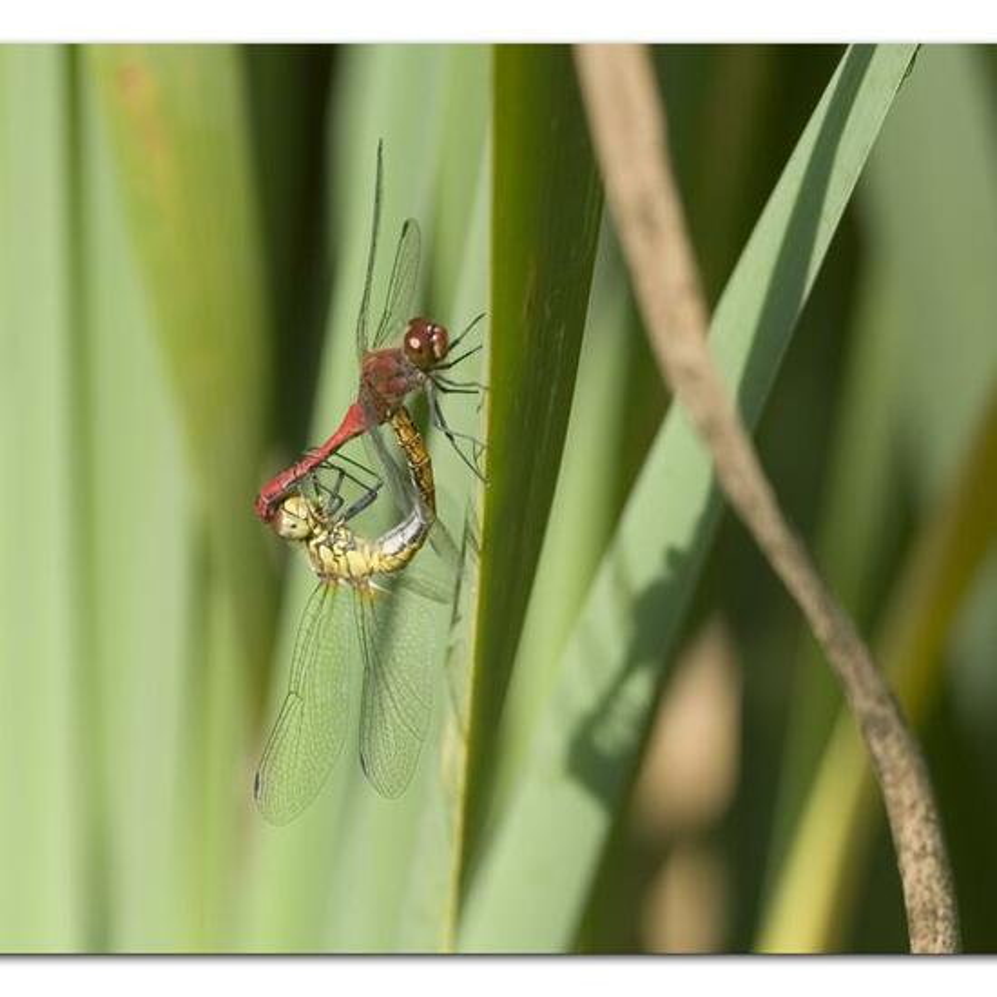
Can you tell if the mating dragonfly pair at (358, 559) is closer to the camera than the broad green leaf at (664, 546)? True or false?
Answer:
False.
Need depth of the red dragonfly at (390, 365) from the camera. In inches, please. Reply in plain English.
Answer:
About 11.1 inches from the camera.
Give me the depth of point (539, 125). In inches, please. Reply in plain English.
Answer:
8.9 inches or so.
